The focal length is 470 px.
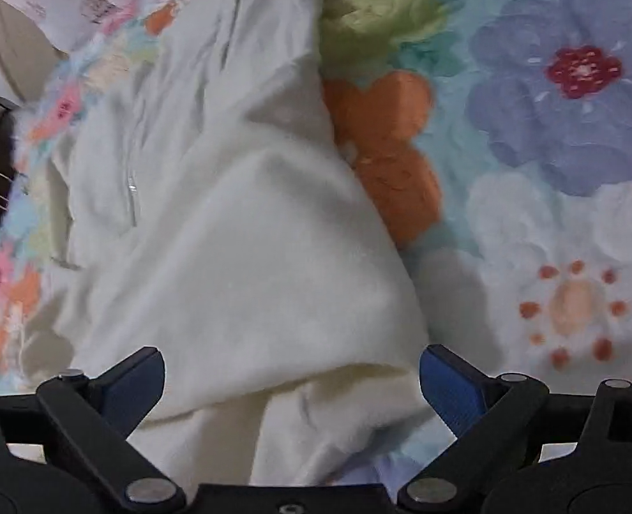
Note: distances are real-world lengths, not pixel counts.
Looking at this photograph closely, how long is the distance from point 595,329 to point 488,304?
5.4 centimetres

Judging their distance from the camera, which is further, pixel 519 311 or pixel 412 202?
pixel 412 202

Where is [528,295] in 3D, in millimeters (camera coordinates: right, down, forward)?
(97, 18, 201)

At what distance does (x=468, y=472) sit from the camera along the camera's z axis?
0.206ft

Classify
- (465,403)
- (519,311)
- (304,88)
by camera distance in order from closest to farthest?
(465,403) → (519,311) → (304,88)

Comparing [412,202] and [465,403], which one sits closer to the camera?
[465,403]

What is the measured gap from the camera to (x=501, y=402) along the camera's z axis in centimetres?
8.4

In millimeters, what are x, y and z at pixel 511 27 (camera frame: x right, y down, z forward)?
(128, -148, 266)

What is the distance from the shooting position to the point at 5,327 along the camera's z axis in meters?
0.63

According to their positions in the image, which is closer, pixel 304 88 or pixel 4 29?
pixel 304 88

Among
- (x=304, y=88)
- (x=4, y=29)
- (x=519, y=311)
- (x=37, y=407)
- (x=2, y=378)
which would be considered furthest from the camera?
(x=4, y=29)

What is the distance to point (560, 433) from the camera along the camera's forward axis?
8.3 cm

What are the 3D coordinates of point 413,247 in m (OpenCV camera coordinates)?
(0.053, -0.005, 0.256)

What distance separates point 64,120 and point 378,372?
0.85 meters

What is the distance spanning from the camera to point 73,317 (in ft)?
1.43

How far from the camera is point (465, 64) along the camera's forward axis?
0.28 metres

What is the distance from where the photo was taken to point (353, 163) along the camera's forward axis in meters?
0.31

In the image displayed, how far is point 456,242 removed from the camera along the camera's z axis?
9.40 inches

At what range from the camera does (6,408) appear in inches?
2.97

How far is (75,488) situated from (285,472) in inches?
7.13

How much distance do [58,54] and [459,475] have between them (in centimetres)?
138.7

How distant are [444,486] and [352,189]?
209 millimetres

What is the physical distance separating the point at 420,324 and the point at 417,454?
0.195 feet
